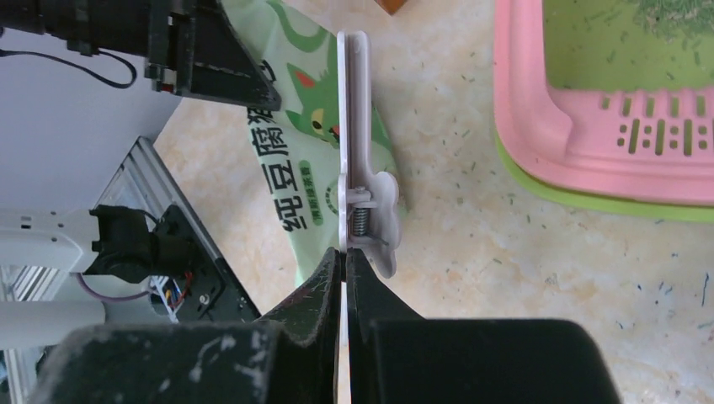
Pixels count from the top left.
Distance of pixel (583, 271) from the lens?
Around 31.0 centimetres.
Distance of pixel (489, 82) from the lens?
Around 38.7 centimetres.
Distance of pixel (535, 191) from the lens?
Around 26.9 centimetres.
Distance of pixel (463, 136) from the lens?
Around 38.9 centimetres.
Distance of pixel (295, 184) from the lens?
Around 29.3 centimetres.
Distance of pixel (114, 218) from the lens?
Around 45.3 centimetres.
